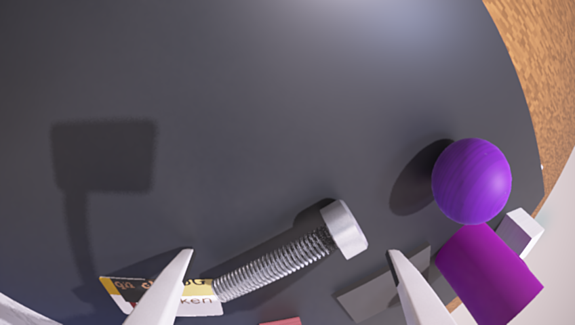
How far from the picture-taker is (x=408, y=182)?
144 millimetres

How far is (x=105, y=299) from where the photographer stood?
14.2 cm

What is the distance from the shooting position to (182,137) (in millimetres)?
100

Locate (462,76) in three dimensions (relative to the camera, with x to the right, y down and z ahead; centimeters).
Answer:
(10.0, -4.9, 11.5)

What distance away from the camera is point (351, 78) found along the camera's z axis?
0.340 feet

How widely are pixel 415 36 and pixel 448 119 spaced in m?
0.057

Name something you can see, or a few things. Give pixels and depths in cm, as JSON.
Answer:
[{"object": "block", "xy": [519, 231], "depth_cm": 20.4}, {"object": "tile", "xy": [380, 287], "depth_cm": 19.8}, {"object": "card", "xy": [189, 304], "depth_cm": 15.8}, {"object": "ball", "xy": [471, 181], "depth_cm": 10.3}, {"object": "bolt", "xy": [295, 254], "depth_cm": 12.4}, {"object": "mug", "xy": [487, 275], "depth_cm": 15.4}]

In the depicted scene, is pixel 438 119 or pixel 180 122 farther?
pixel 438 119

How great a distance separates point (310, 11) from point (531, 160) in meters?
0.285

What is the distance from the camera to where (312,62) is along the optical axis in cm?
9.7

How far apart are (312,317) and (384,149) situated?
17.9 cm

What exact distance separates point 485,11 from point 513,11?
1.631m

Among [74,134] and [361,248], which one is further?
[361,248]

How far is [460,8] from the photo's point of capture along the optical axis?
0.309 feet

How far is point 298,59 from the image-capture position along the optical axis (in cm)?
9.5

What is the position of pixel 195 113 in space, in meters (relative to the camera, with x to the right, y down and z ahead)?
(-0.037, -0.020, 0.096)

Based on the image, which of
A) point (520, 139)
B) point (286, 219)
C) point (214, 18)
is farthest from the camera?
point (520, 139)

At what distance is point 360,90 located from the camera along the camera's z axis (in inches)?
4.22
